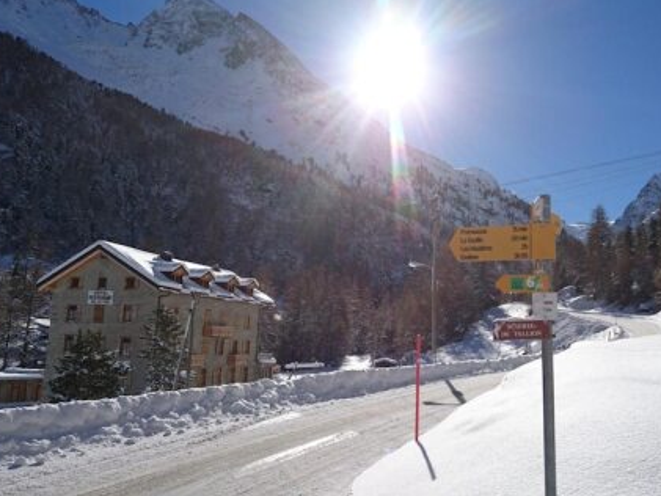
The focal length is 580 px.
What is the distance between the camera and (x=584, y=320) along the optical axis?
196ft

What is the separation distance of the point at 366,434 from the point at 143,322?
31.8 metres

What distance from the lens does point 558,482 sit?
4.79 metres

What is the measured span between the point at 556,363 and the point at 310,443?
6572 mm

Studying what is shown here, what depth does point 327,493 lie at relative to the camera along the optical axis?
314 inches

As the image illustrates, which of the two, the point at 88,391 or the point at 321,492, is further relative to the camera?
the point at 88,391

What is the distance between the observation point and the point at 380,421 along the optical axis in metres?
14.3

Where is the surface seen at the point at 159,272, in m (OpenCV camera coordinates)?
(-11.85, 1.73, 41.83)

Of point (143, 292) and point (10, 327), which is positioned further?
point (10, 327)

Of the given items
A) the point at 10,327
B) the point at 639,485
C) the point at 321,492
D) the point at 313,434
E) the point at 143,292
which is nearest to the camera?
the point at 639,485

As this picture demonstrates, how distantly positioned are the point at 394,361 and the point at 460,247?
70.5m

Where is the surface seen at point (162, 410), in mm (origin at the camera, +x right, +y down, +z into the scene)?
(-4193, 4098, 14997)

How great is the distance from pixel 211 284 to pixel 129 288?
570 centimetres

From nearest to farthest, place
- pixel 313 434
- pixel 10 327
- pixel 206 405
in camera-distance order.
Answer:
1. pixel 313 434
2. pixel 206 405
3. pixel 10 327

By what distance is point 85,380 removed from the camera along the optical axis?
26.9m

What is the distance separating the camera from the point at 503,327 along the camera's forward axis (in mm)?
4584

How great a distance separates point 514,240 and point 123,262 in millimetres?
40379

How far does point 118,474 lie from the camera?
9.07m

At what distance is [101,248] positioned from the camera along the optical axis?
141 ft

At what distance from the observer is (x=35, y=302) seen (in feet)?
259

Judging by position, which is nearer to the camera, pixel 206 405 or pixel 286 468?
pixel 286 468

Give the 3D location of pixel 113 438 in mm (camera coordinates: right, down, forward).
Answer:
(-4350, 3865, 12121)

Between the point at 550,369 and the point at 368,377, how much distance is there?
20.9 m
